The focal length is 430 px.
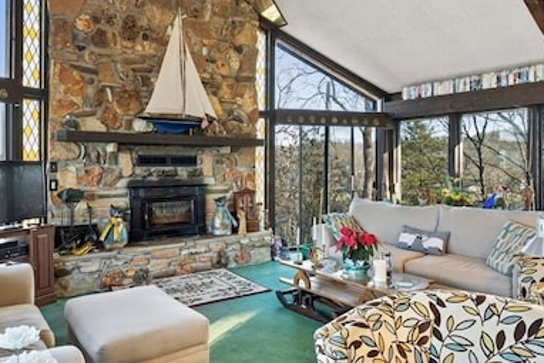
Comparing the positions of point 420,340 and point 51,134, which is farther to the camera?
point 51,134

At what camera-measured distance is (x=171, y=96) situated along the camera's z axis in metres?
5.05

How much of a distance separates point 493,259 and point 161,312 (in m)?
3.05

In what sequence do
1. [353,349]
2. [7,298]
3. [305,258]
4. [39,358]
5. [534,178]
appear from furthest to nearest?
[534,178], [305,258], [7,298], [353,349], [39,358]

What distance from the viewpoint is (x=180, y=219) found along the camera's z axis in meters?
5.50

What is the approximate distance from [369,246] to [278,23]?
4.11m

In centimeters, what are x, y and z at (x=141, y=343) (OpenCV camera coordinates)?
(-73, 90, 237)

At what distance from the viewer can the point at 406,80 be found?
273 inches

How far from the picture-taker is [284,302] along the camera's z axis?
164 inches

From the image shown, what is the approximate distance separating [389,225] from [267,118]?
250 cm

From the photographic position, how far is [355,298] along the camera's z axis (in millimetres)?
3554

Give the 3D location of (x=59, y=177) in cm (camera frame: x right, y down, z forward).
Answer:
(-235, -5, 453)

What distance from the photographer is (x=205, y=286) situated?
4754mm

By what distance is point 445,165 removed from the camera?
6.94 meters

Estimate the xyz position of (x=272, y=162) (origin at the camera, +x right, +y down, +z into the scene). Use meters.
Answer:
(-0.01, -0.30, 6.62)

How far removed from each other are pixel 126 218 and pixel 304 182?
116 inches

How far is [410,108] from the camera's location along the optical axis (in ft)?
22.8

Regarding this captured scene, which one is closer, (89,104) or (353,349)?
(353,349)

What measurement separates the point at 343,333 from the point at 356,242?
1.98 metres

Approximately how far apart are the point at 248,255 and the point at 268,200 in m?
1.06

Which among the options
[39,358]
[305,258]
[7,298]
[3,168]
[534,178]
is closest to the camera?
[39,358]

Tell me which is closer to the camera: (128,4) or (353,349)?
(353,349)

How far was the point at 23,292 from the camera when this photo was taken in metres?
2.83
